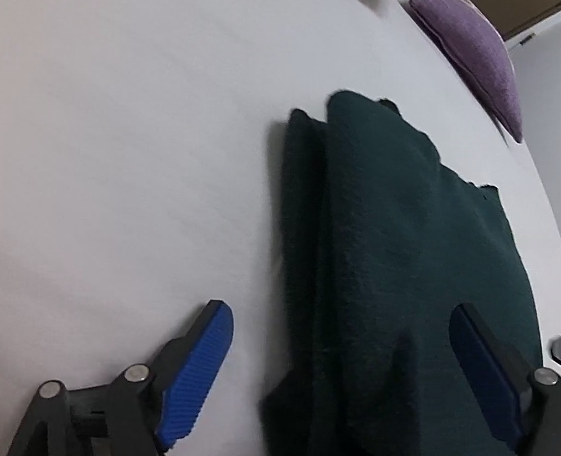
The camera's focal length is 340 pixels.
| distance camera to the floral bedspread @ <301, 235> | floral bedspread not found |
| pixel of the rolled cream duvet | rolled cream duvet not visible |
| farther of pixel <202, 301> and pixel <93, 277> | pixel <202, 301> |
